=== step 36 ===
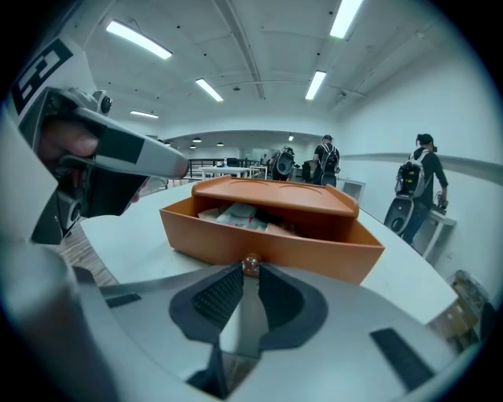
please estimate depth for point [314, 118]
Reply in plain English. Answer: It's 3.3 m away.
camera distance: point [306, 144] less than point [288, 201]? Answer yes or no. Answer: No.
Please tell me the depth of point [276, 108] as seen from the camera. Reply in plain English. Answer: The camera is 3.4 m from point [276, 108].
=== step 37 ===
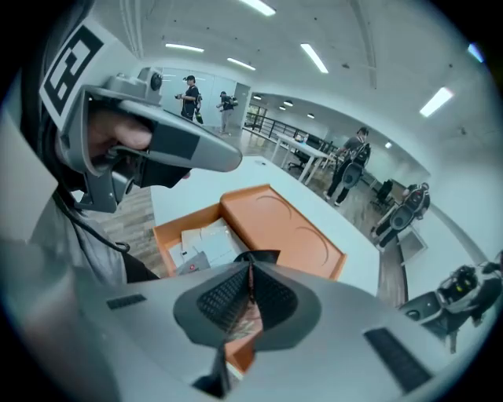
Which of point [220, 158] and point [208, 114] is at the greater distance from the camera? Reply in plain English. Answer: Point [208, 114], by depth.
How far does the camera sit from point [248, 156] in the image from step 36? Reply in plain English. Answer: It's about 5.0 m away.
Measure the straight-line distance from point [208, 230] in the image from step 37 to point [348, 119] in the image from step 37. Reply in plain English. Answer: Around 5.2 m.
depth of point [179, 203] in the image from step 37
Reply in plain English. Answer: Somewhere near 0.3 m.
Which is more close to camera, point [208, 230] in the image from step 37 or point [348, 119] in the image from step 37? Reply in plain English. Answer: Point [208, 230] in the image from step 37 sits closer.
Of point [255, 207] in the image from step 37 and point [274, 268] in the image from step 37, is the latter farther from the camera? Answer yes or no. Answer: No.
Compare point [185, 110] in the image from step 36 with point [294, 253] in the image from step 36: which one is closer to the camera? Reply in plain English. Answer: That's point [294, 253] in the image from step 36.
